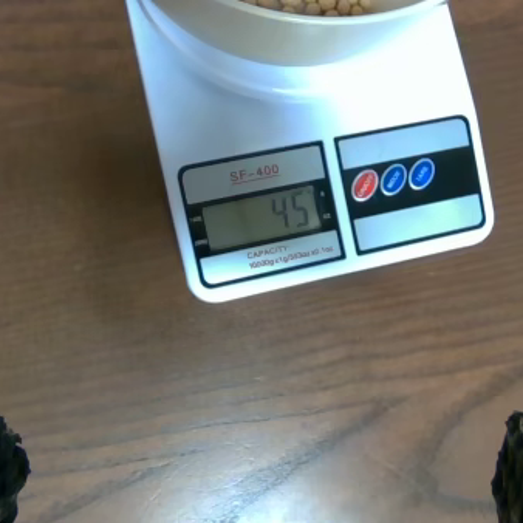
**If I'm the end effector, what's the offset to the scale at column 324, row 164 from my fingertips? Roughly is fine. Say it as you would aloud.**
Three centimetres right, two centimetres up, sixteen centimetres forward.

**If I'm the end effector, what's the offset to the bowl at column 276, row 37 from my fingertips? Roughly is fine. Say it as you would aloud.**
Zero centimetres right, seven centimetres up, eleven centimetres forward.

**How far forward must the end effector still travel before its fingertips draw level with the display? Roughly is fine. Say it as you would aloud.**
Fifteen centimetres.

